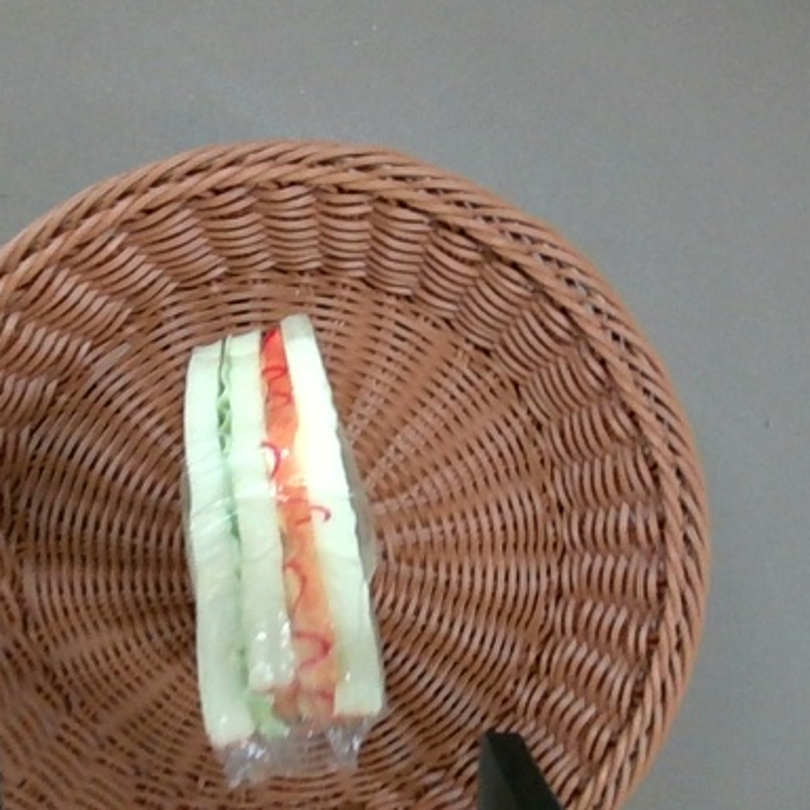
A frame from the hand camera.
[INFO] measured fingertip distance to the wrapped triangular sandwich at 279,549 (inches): 2.9
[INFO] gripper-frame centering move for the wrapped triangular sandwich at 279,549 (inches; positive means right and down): [0.2, -0.9]
